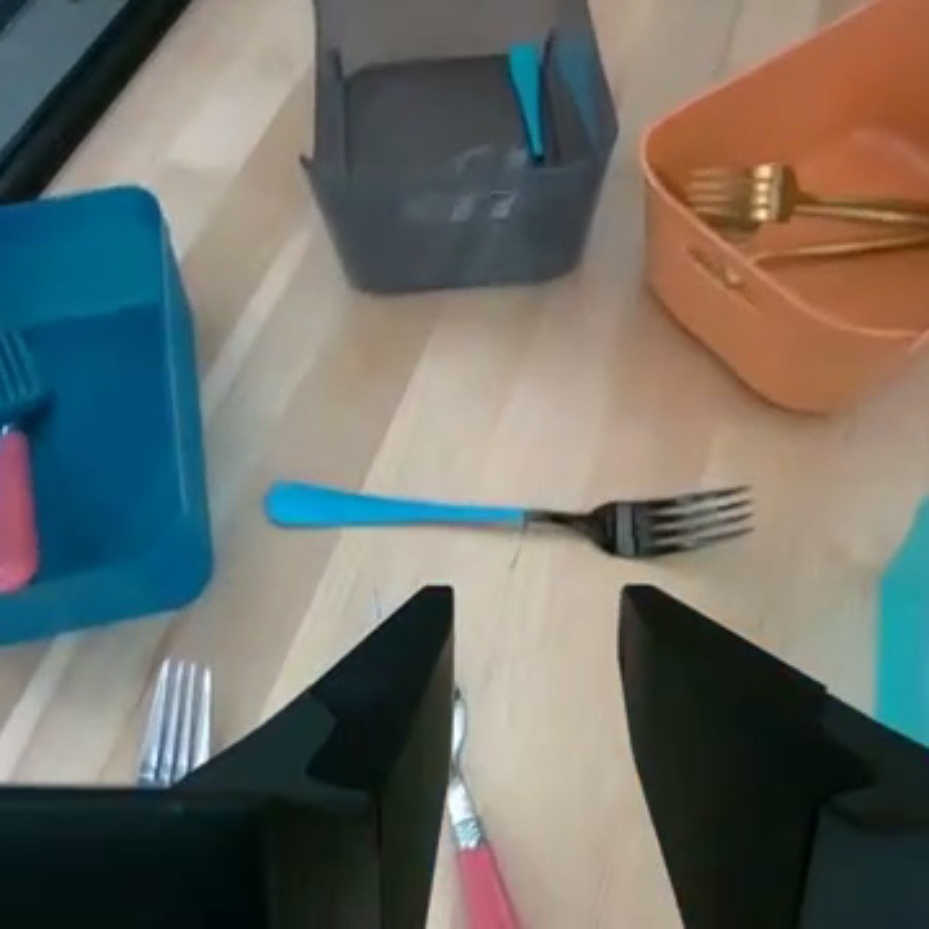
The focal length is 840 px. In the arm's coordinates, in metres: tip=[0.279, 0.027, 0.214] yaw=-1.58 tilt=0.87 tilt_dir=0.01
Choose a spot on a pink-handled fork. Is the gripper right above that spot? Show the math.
Pink-handled fork: pixel (476, 847)
Going straight down, the gripper lands at: (496, 831)
Error right in the image ≈ -0.007 m
Error up in the image ≈ -0.005 m
Image right, in the arm's axes = (cos(yaw), sin(yaw)) = (cos(-1.58), sin(-1.58)) = (-0.009, -1.000)
Image up, in the arm's axes = (-sin(yaw), cos(yaw)) = (1.000, -0.009)
Move = error right × image right + error up × image up = -0.007 × (-0.009, -1.000) + (-0.005) × (1.000, -0.009) = (-0.005, 0.007) m
Goal = tip + move = (0.279, 0.027) + (-0.005, 0.007) = (0.274, 0.034) m
Distance to move = √((-0.005)² + 0.007²) = 0.009 m
Lined up (within 0.02 m)? 0.009 < 0.02, so yes
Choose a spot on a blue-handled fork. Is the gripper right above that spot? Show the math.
Blue-handled fork: pixel (669, 525)
Going straight down, the gripper lands at: (496, 831)
Error right in the image ≈ 0.076 m
Error up in the image ≈ 0.120 m
Image right, in the arm's axes = (cos(yaw), sin(yaw)) = (cos(-1.58), sin(-1.58)) = (-0.009, -1.000)
Image up, in the arm's axes = (-sin(yaw), cos(yaw)) = (1.000, -0.009)
Move = error right × image right + error up × image up = 0.076 × (-0.009, -1.000) + 0.120 × (1.000, -0.009) = (0.119, -0.077) m
Goal = tip + move = (0.279, 0.027) + (0.119, -0.077) = (0.398, -0.050) m
Distance to move = √(0.119² + (-0.077)²) = 0.142 m
Lined up (within 0.02 m)? 0.142 ≥ 0.02, so no
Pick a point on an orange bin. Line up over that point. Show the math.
Orange bin: pixel (899, 125)
Going straight down, the gripper lands at: (496, 831)
Error right in the image ≈ 0.221 m
Error up in the image ≈ 0.343 m
Image right, in the arm's axes = (cos(yaw), sin(yaw)) = (cos(-1.58), sin(-1.58)) = (-0.009, -1.000)
Image up, in the arm's axes = (-sin(yaw), cos(yaw)) = (1.000, -0.009)
Move = error right × image right + error up × image up = 0.221 × (-0.009, -1.000) + 0.343 × (1.000, -0.009) = (0.341, -0.224) m
Goal = tip + move = (0.279, 0.027) + (0.341, -0.224) = (0.620, -0.197) m
Distance to move = √(0.341² + (-0.224)²) = 0.408 m
Lined up to begin with (within 0.02 m)? 0.408 ≥ 0.02, so no
